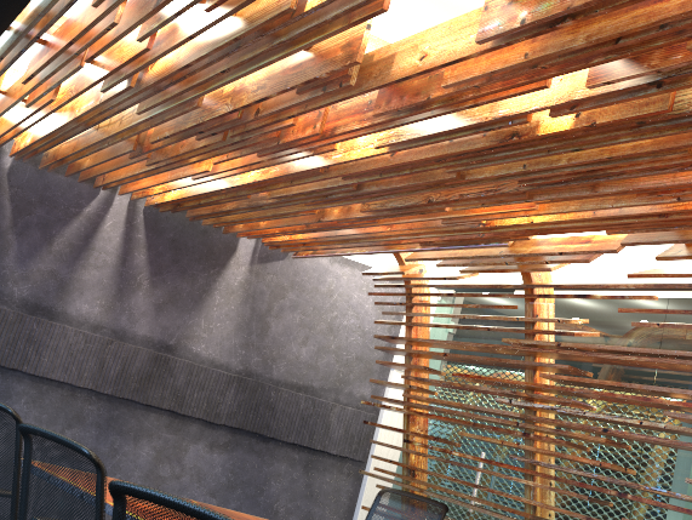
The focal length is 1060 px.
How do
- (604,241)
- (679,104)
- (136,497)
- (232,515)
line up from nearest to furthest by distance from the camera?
1. (136,497)
2. (679,104)
3. (604,241)
4. (232,515)

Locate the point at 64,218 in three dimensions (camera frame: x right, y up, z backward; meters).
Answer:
(-2.41, 0.36, -9.22)

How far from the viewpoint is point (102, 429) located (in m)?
9.36

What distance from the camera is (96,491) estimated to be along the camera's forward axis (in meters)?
3.54

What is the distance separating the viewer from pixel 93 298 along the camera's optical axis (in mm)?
9333

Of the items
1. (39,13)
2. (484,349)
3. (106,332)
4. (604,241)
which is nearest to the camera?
(39,13)

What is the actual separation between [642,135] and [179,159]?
3704 millimetres

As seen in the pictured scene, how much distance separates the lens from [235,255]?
993 centimetres

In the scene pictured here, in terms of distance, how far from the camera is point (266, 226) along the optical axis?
8916 mm

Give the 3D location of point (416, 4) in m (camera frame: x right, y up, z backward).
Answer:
(0.35, 1.28, -5.21)

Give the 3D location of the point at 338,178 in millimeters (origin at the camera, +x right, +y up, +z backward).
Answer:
(-46, 513, -6703)

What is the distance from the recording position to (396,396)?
34.7ft

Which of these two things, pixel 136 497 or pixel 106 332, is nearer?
pixel 136 497

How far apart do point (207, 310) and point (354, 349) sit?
1.55m

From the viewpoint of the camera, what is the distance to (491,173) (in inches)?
218

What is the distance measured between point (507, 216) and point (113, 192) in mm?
4333

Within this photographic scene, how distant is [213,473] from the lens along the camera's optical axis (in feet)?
32.2

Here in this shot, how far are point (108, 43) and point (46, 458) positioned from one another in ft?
6.96

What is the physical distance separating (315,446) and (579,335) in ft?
13.4

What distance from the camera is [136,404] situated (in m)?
9.49

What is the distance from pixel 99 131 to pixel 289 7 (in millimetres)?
3702

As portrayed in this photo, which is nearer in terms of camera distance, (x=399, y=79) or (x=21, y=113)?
(x=399, y=79)

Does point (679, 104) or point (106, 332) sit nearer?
point (679, 104)
